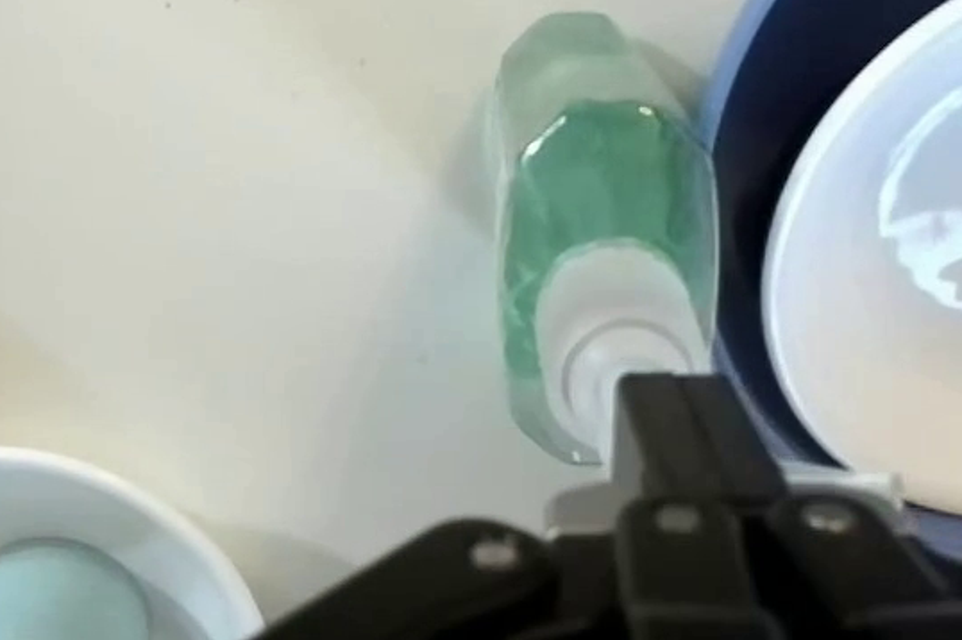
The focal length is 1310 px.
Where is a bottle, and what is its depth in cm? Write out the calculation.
Location: (598, 154)
Edges: (499, 244), (715, 229)
Apparent size = √((715 - 499)² + (244 - 229)²) = 217 px
Real size ≈ 3.9 cm
Distance = focal length · real size / apparent size = 1310 · 3.9 / 217 = 23.5 cm
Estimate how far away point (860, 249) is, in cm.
29.6
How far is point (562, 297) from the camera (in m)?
0.23
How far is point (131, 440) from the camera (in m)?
0.38
